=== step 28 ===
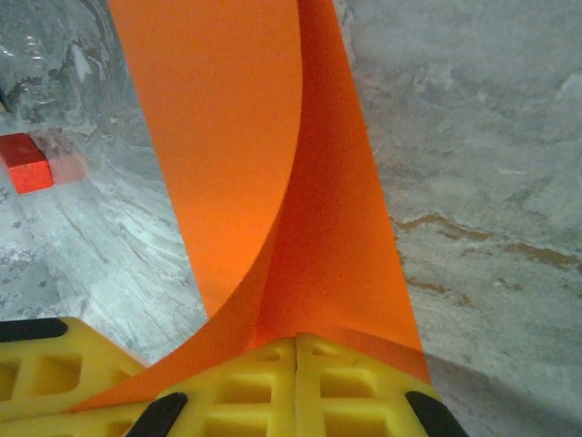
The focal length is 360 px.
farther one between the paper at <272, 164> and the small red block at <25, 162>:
the small red block
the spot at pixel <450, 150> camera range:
6.8cm
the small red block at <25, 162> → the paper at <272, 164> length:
31.8cm
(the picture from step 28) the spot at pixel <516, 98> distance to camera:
5.8cm
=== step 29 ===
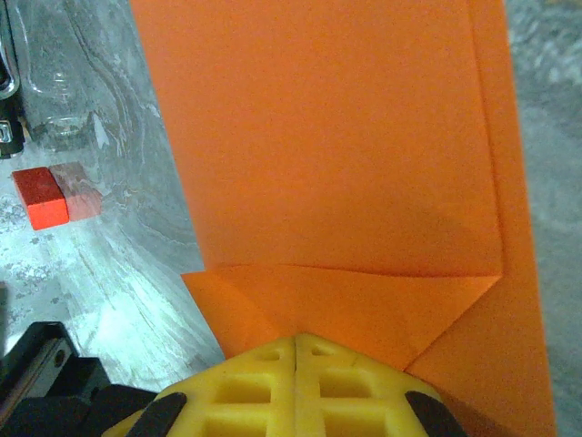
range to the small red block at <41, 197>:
31.8cm
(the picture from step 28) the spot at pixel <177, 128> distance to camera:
13.4cm
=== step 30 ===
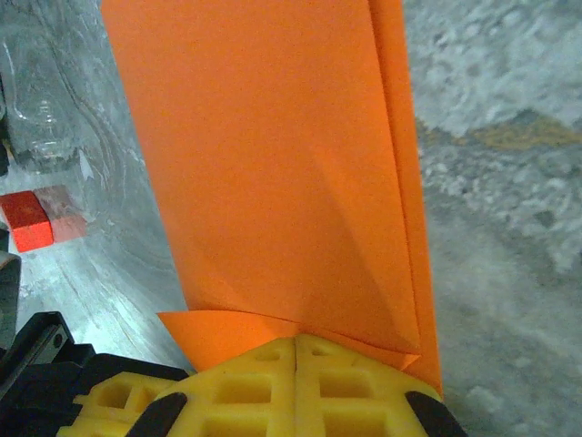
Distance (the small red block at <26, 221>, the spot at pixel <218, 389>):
35.1cm
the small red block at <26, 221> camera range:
32.8cm
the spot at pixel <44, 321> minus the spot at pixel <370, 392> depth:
8.8cm
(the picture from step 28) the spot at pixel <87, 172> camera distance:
24.5cm
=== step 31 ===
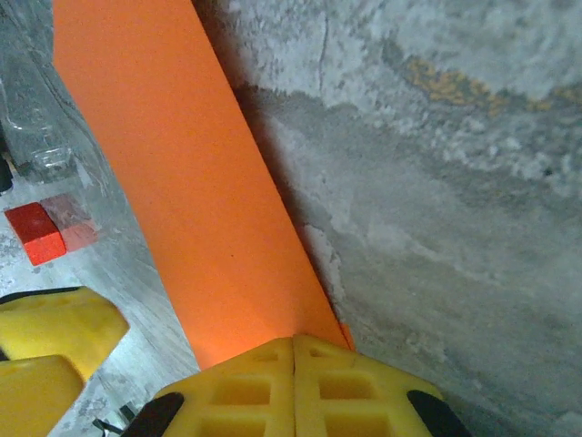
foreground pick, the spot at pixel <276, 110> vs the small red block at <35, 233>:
the spot at pixel <276, 110>
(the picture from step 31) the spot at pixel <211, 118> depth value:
8.1cm
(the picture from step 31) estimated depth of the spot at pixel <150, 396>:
31.6cm
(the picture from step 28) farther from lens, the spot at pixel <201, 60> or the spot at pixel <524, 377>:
the spot at pixel <201, 60>
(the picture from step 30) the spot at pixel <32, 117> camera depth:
27.1cm
